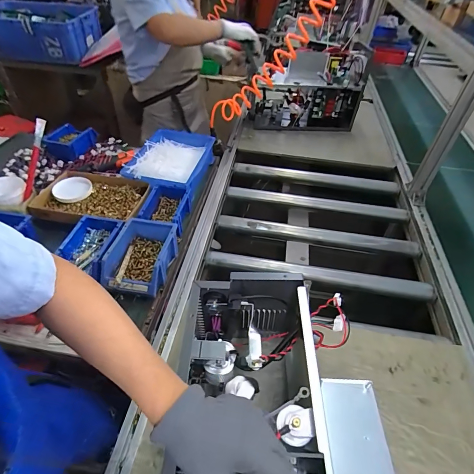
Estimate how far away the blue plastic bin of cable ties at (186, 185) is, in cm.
100.9
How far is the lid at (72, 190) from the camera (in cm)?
88.1
